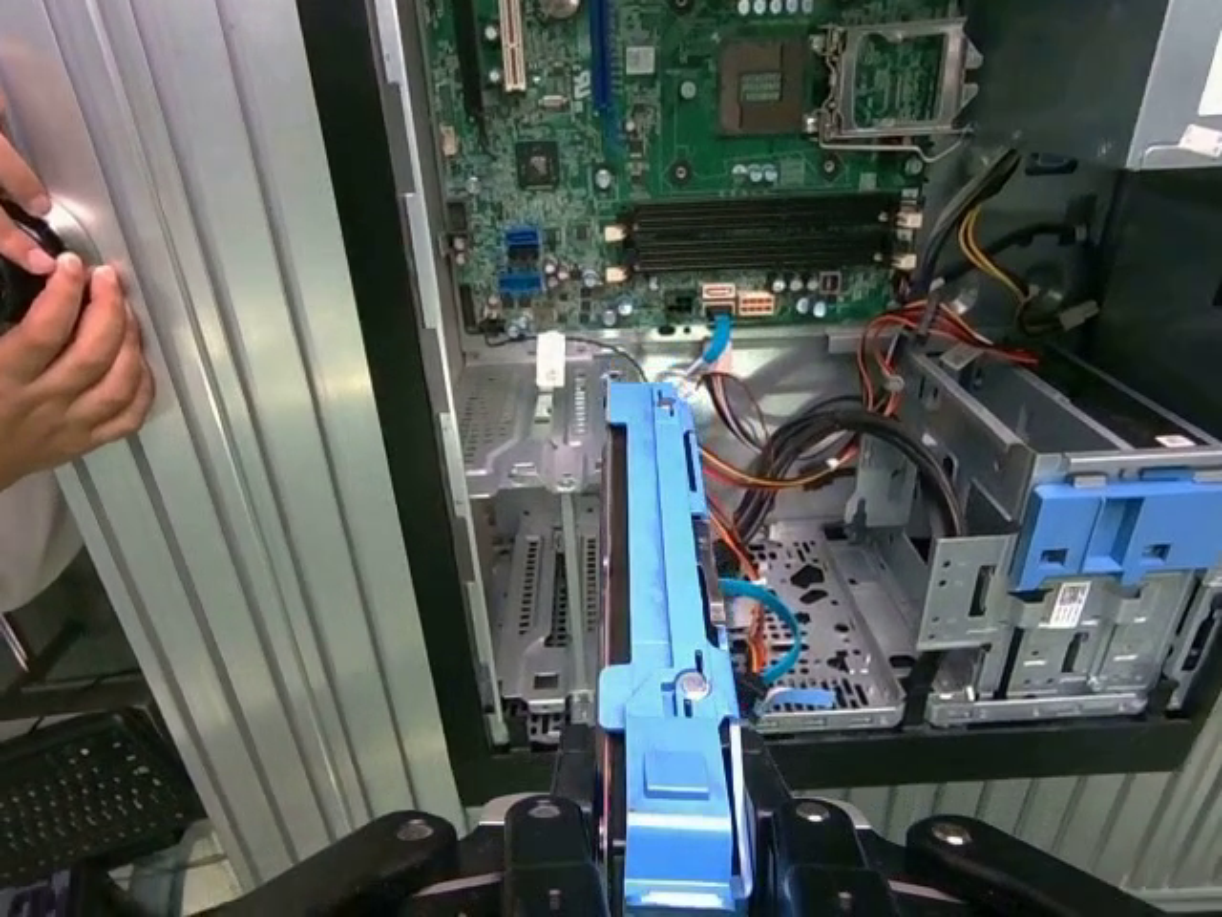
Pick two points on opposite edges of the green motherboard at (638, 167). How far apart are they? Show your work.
Real span ~ 24.3 cm
Edges: (443, 167), (925, 167)
Apparent span = 925 - 443 = 482 px
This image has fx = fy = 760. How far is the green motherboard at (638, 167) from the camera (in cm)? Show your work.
Distance = focal length * real span / apparent span = 760 * 24.3 / 482 = 38.3 cm
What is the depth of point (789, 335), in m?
0.434
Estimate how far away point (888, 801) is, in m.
0.639
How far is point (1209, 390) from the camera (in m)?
0.326
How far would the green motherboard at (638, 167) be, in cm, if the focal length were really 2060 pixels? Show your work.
Distance = focal length * real span / apparent span = 2060 * 24.3 / 482 = 103.9 cm
